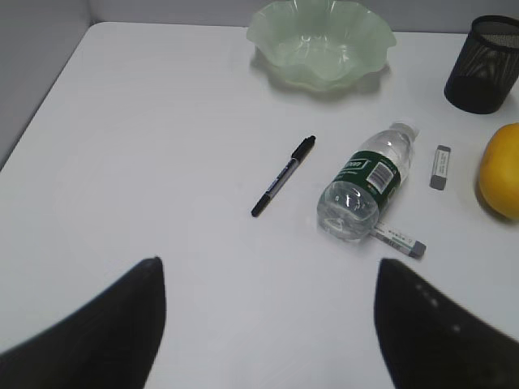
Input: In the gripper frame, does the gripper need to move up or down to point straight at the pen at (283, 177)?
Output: down
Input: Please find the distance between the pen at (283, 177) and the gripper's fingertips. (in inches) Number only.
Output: 13.2
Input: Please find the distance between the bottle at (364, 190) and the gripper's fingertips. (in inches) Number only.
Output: 10.9
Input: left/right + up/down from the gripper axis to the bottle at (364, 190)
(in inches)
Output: 3.8 to the right, 2.7 down
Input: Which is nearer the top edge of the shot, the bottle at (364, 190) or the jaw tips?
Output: the bottle at (364, 190)
